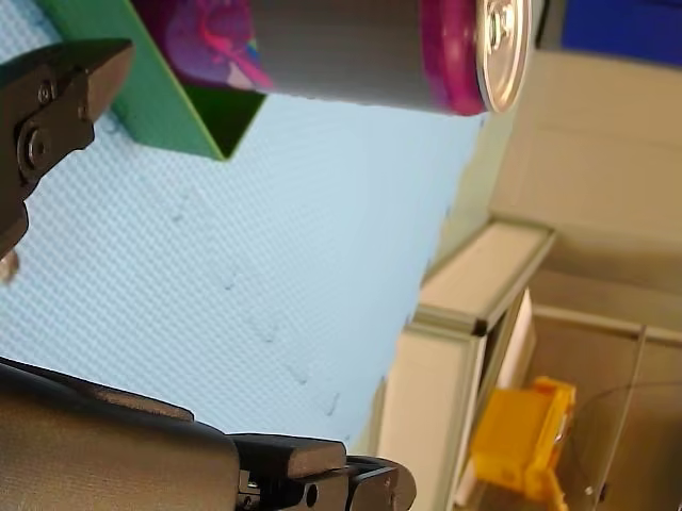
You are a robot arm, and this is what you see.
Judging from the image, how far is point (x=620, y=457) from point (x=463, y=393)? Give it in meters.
About 0.676 m
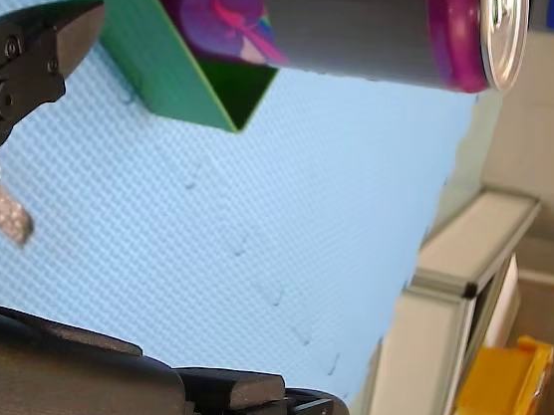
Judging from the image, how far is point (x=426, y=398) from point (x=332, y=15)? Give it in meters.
About 1.717 m
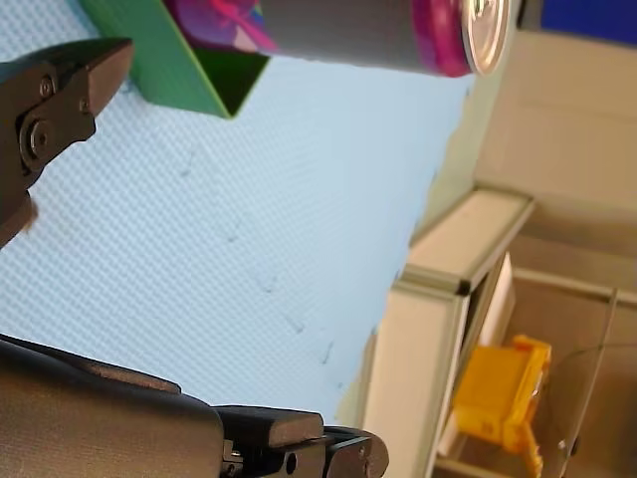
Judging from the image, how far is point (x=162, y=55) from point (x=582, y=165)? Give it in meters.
About 2.279 m
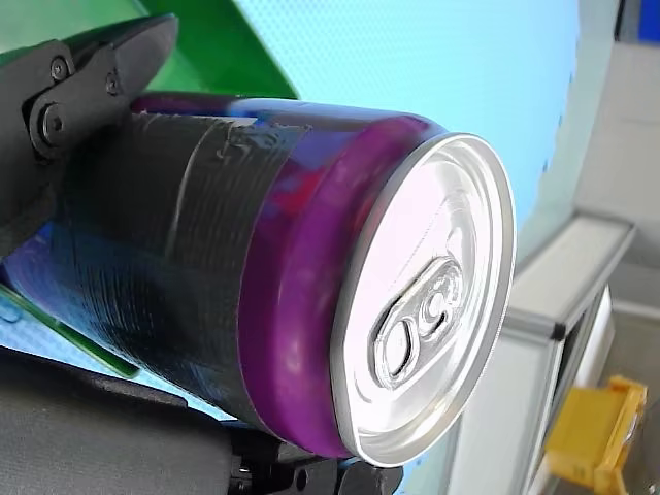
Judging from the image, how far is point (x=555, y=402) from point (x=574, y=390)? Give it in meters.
About 0.099 m
